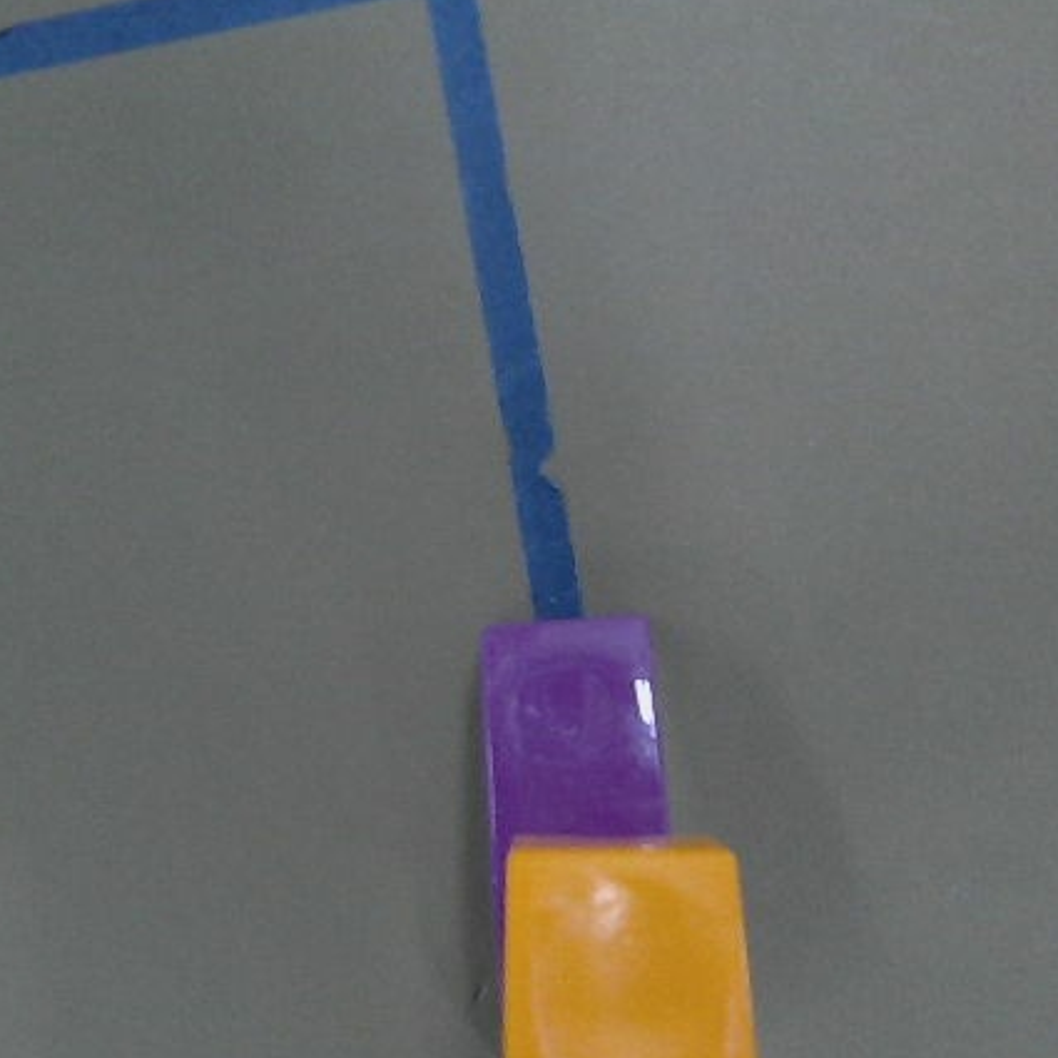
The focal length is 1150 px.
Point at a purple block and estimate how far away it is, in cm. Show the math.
Position in the image: (566, 685)
Edge pixels: (489, 778), (661, 768)
Apparent span = √((661 − 489)² + (778 − 768)²) = 172 px
Actual span ≈ 3.0 cm
Depth = focal length × actual span / apparent span = 1150 × 3.0 / 172 = 20.1 cm
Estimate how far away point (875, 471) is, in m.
0.227
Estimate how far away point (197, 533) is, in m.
0.232
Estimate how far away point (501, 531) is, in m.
0.230
